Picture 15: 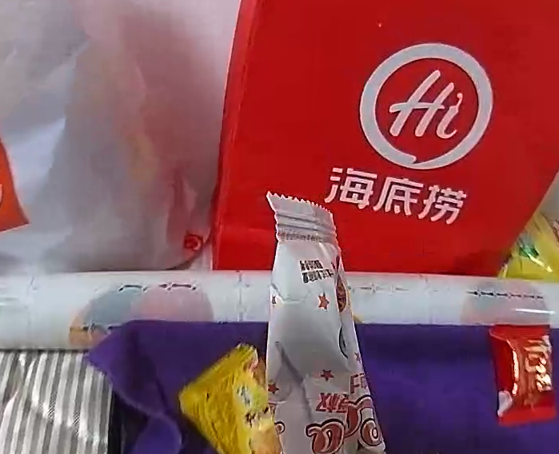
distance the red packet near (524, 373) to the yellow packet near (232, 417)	0.197 metres.
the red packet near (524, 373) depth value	0.283 metres.
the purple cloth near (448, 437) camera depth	0.260 metres.
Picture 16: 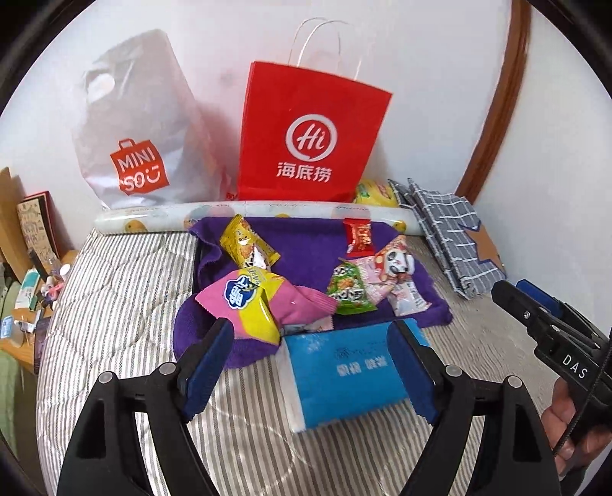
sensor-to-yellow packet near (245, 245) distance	0.294 metres.
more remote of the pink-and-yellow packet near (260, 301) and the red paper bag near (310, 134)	The red paper bag.
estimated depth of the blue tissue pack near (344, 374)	0.182 metres.
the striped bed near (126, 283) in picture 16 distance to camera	0.251 metres.
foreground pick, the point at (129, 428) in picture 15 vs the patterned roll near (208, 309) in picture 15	The point at (129, 428) in picture 15.
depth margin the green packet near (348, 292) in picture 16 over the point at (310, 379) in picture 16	0.110 metres.
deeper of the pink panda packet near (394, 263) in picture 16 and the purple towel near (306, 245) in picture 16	The purple towel.
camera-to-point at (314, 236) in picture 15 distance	0.107 metres.
